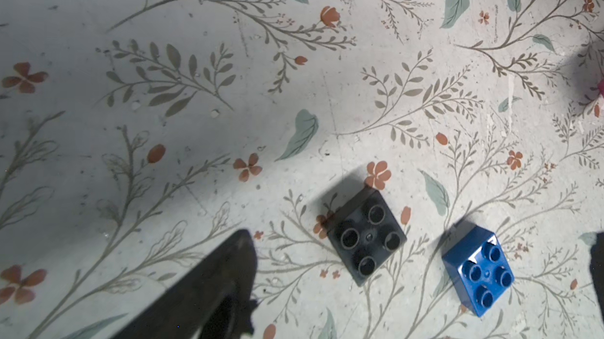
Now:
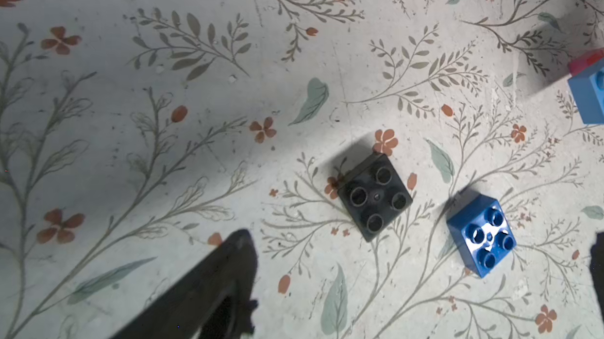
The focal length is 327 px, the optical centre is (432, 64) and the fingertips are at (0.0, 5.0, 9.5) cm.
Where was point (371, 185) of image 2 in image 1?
[363, 224]
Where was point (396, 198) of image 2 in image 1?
[389, 237]
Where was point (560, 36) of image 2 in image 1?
[555, 58]
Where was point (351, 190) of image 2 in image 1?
[342, 232]
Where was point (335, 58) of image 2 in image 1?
[325, 88]
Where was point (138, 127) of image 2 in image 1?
[110, 170]
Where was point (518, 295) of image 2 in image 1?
[516, 330]
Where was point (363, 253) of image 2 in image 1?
[354, 295]
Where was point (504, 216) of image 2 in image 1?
[501, 249]
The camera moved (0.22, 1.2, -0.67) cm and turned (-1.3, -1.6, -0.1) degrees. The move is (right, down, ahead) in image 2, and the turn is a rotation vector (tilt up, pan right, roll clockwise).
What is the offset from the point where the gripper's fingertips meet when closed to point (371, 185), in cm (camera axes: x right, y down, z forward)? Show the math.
In image 1: (363, 224)
Lens distortion: small
Corrected for the turn = (363, 224) rotated by (1.3, 1.6, 0.1) degrees = (373, 214)
Shift in y = 214 - 185 = 29 px
Pixels from centre = 214 - 64 = 150 px
Depth = (focal length * move down - pixels from centre * move ahead) / shift = (327 * 1.2 - 150 * (-0.67)) / 29 = (392.4 - (-100.5)) / 29 = 492.9 / 29 = 17.0 cm
Right of the camera: about -3.2 cm
Down from the camera: about 5.9 cm
From the fingertips = (right, down, depth) - fingertips = (-3.2, 5.9, 17.0) - (0.0, 5.0, 9.5) = (-3.2, 0.9, 7.5) cm
Between the fingers? no
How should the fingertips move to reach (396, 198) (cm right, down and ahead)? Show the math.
In image 1: (389, 237)
Lens distortion: small
Corrected for the turn = (389, 237) rotated by (1.3, 1.6, 0.1) degrees = (398, 227)
Shift in y = 227 - 198 = 29 px
Pixels from centre = 227 - 64 = 163 px
Depth = (focal length * move down - pixels from centre * move ahead) / shift = (327 * 1.2 - 163 * (-0.67)) / 29 = (392.4 - (-109.21)) / 29 = 501.61 / 29 = 17.3 cm
Right of the camera: about -1.9 cm
Down from the camera: about 6.6 cm
From the fingertips = (right, down, depth) - fingertips = (-1.9, 6.6, 17.3) - (0.0, 5.0, 9.5) = (-1.9, 1.6, 7.8) cm
Between the fingers? no
